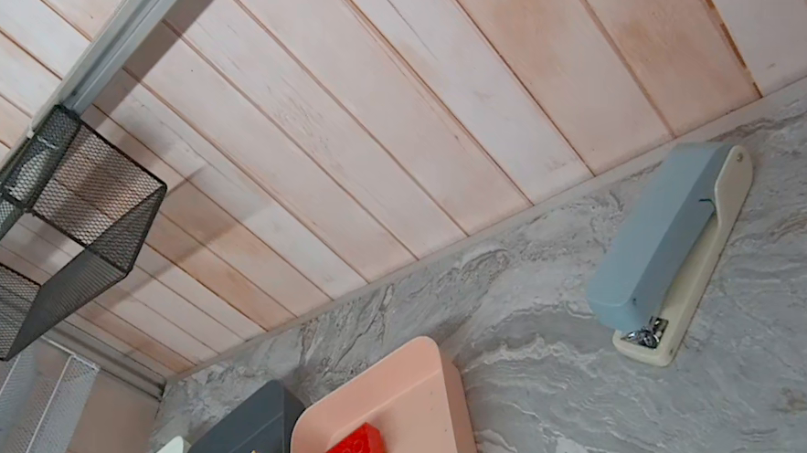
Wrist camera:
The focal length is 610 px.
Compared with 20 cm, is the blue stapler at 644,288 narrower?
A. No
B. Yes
B
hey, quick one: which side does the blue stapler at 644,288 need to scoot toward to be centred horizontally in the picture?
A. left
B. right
A
